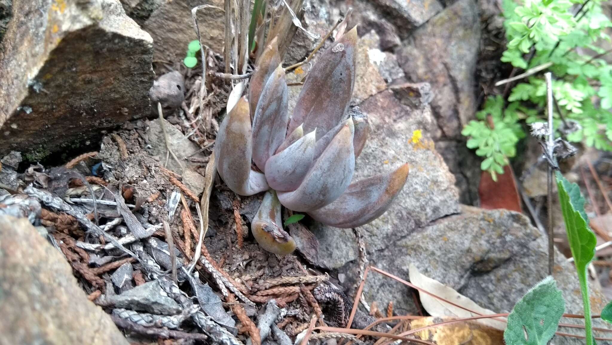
grip width for the succulent rosette: 0.10 metres
camera-nearest of the purple-grey leaf @ column 328, row 88 and the brown twig @ column 157, row 331: the brown twig
the small green leaflet @ column 576, row 223 depth estimate: 0.24 metres
